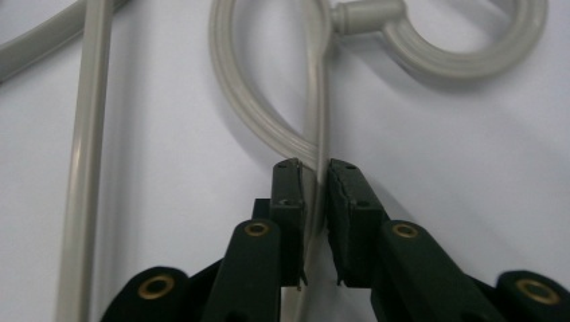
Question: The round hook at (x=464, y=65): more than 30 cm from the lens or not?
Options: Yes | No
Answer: No

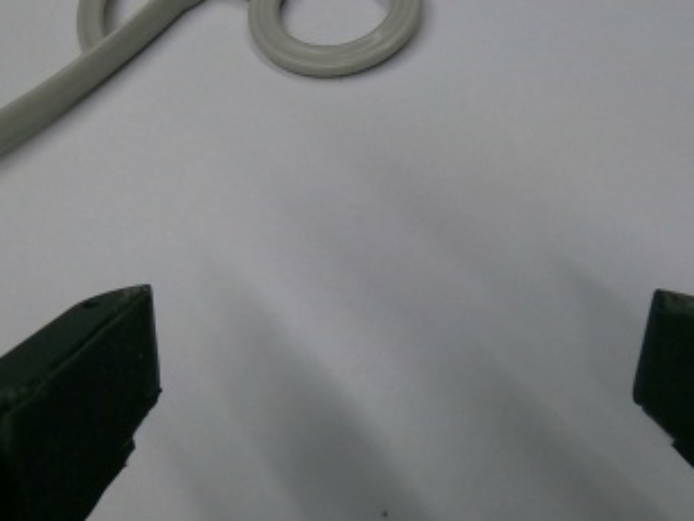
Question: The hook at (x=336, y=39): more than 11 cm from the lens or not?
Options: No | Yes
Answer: Yes

